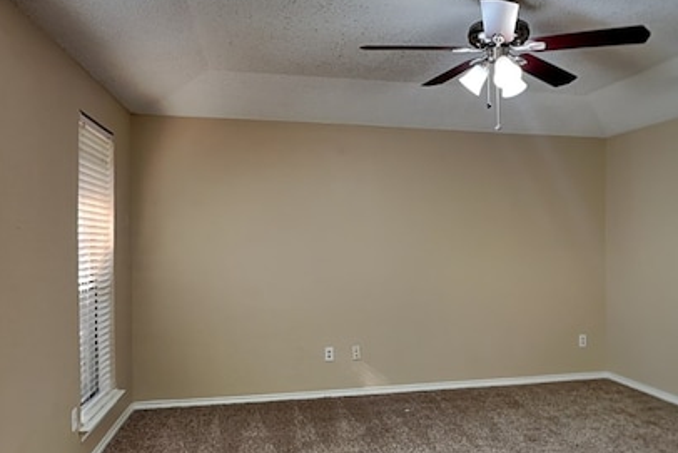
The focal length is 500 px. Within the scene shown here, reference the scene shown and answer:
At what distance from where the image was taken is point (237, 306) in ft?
13.2

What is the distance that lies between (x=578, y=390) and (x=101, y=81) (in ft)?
13.9

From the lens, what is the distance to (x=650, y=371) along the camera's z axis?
3.93 m

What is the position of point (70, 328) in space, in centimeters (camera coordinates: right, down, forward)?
(-137, 54, 269)

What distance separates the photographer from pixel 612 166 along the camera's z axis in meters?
4.49

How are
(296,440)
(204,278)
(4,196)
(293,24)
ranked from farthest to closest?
(204,278) > (296,440) > (293,24) > (4,196)

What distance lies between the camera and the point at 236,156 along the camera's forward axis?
4088 mm

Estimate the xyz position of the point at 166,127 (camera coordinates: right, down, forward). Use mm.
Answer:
(-1299, -737, 4025)

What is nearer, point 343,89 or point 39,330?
point 39,330

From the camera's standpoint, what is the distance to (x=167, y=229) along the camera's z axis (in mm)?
3993

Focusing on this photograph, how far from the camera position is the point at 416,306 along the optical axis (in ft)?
13.9

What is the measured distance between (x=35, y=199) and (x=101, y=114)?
1.14 metres

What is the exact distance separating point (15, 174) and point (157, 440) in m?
1.93

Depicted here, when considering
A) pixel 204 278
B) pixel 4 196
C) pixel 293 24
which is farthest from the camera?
pixel 204 278

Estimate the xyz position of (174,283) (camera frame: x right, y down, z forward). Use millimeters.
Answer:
(-1259, 453, 3986)

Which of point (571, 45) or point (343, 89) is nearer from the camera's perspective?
point (571, 45)

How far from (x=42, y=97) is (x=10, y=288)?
2.97 ft

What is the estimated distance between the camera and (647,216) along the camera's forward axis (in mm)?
4054

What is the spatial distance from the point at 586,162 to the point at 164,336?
3990 millimetres

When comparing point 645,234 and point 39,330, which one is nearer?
point 39,330

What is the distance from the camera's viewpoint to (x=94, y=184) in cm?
328

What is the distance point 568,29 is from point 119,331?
3.46 meters

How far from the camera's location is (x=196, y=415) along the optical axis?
146 inches
